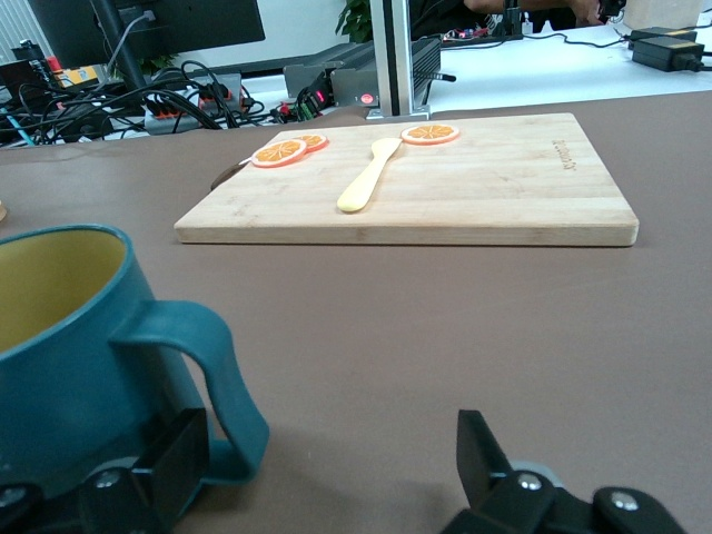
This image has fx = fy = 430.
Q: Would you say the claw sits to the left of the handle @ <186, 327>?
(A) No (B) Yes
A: (A) No
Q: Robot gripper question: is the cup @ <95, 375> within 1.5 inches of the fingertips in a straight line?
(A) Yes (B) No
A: (B) No
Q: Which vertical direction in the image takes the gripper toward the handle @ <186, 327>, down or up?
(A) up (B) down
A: (A) up
